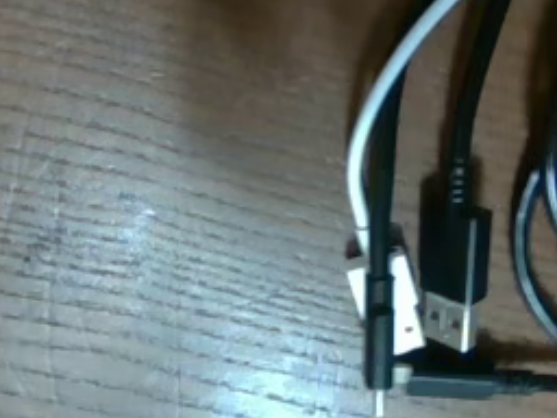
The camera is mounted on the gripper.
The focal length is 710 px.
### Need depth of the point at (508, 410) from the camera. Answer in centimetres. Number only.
17.5

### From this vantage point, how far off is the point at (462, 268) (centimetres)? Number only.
15.5

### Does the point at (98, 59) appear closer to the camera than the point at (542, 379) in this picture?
yes

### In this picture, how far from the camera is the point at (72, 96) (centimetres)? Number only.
14.8

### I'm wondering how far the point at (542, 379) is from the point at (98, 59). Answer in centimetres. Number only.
12.6

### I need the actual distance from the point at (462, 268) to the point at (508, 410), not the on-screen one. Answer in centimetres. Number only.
4.6

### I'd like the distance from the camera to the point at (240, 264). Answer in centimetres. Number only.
16.1

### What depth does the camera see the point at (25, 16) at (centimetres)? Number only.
14.3

